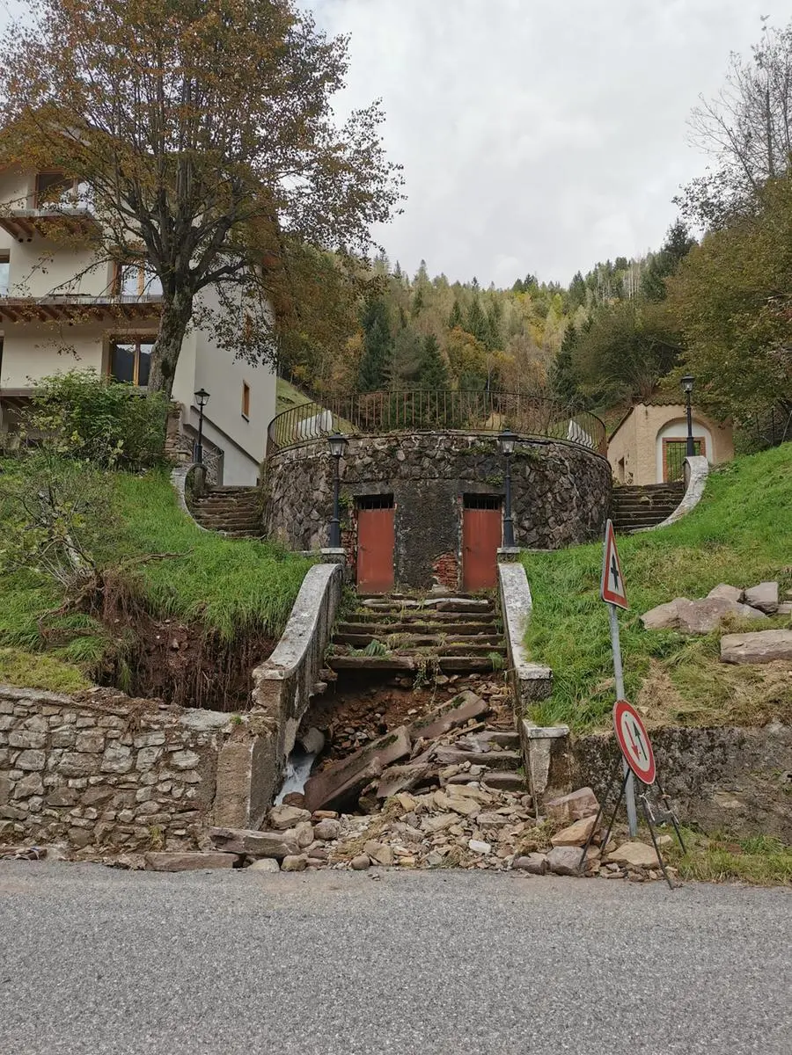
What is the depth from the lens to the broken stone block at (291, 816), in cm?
669.1
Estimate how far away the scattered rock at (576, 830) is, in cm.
555.5
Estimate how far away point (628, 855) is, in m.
5.26
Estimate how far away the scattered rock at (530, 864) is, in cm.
528.9
